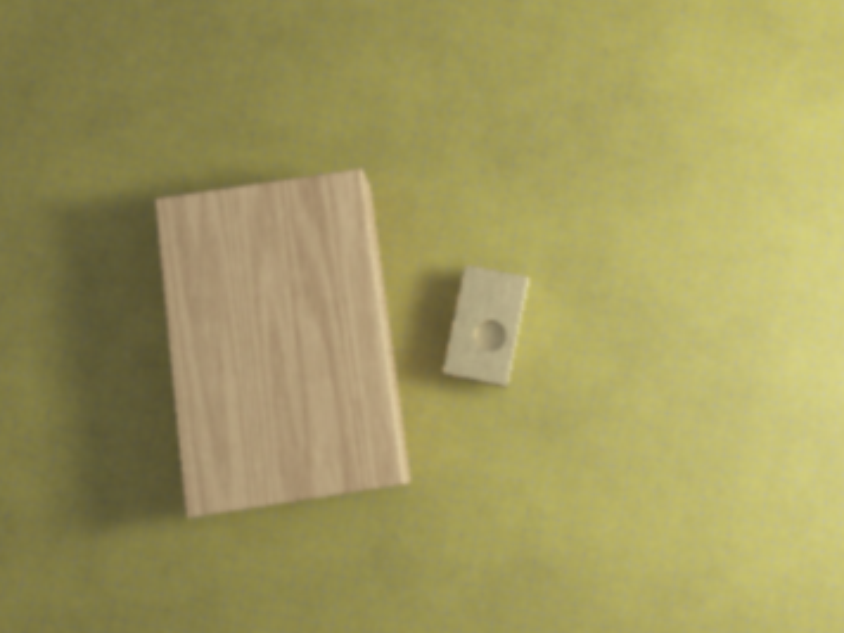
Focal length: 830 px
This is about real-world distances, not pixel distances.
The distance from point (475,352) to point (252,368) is 0.141 m.
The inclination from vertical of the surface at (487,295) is 90 deg.
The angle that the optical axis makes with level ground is 80 deg.
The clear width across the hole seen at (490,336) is 0.021 m.
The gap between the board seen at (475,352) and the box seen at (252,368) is 0.032 m.
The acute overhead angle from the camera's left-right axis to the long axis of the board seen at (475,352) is 78 deg.
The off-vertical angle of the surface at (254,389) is 90 deg.
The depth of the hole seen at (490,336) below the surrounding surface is 0.007 m.
